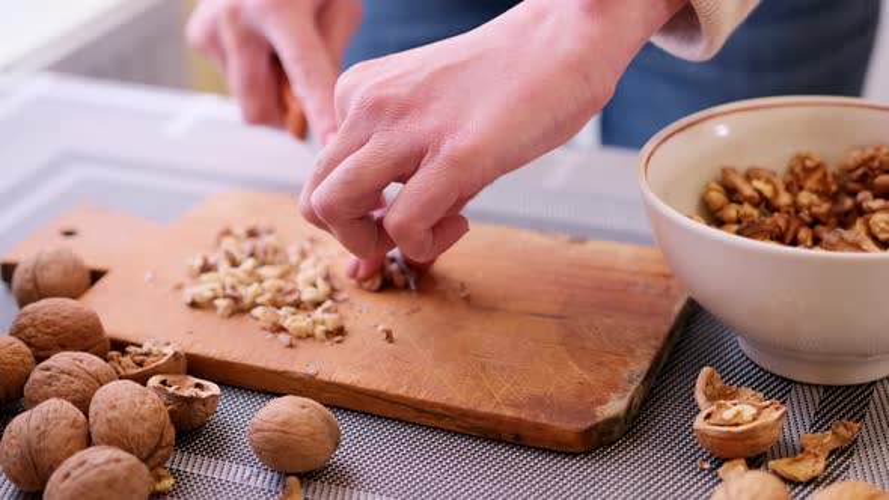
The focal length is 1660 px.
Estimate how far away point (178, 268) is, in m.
0.783
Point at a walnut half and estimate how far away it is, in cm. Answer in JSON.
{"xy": [186, 399], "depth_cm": 66.4}
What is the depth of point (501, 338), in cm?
72.0
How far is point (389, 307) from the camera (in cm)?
74.6
